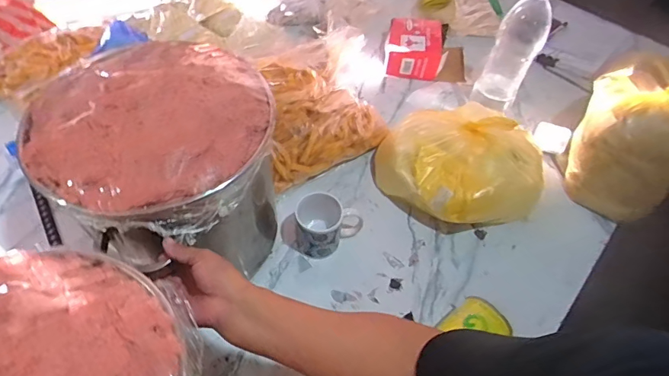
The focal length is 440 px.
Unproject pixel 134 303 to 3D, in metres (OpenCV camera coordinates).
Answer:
(-0.183, 0.105, 0.402)

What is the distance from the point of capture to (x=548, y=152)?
3.156 ft

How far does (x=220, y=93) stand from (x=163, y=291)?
246 millimetres

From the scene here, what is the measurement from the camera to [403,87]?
1.049 metres

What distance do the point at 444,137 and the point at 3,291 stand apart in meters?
0.673

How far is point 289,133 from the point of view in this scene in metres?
0.814

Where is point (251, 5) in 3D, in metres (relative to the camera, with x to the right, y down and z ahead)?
(-0.235, -0.514, 1.239)

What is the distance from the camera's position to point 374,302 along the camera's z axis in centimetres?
74.4

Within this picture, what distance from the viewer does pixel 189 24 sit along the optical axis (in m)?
1.105

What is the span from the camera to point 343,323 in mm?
440

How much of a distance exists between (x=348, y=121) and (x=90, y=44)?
1.949 feet

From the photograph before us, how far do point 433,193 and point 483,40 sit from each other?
545mm

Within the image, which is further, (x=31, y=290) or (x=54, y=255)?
(x=54, y=255)

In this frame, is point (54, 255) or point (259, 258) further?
point (259, 258)

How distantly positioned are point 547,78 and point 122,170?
105.0cm

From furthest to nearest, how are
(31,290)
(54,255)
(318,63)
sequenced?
(318,63), (54,255), (31,290)

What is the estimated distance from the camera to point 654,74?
0.886 meters

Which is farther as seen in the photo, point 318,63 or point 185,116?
point 318,63

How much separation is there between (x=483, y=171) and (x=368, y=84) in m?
0.424

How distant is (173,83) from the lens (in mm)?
525

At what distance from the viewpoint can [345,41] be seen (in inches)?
39.11

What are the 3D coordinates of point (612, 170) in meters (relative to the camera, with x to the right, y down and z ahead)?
(0.528, -0.034, 0.834)

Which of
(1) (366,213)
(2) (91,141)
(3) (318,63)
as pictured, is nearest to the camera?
(2) (91,141)
